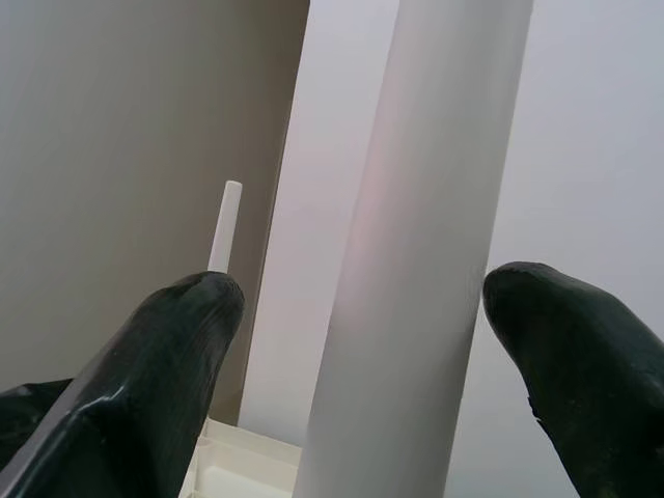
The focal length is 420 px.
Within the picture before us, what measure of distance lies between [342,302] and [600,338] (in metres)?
0.047

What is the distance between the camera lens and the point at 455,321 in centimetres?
9.0

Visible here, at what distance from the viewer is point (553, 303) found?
7.8 cm

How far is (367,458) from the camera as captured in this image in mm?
82

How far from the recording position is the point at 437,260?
8.9 cm

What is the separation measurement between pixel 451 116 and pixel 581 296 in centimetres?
4.3

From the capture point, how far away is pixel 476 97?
0.090 meters

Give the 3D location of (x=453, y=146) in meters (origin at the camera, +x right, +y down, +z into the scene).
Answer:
(0.026, -0.020, 0.089)

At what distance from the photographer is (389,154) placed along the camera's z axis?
0.296ft

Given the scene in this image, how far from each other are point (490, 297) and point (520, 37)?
0.197ft

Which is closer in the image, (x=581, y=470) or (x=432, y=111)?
(x=581, y=470)

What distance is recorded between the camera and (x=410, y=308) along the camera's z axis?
0.287ft

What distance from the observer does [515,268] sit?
0.305ft

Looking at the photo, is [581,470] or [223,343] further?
[223,343]

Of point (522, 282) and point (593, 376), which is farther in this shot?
point (522, 282)

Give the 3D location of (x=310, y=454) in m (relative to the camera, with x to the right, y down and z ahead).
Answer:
(-0.005, 0.045, 0.090)

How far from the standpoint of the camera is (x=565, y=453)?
0.070 m

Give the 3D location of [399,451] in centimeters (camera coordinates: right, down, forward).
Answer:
(1.3, 4.1, 8.3)
